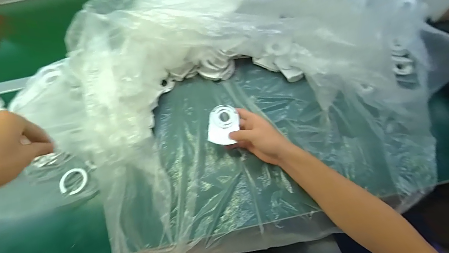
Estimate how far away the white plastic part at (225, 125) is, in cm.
37.5
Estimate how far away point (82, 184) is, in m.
0.388
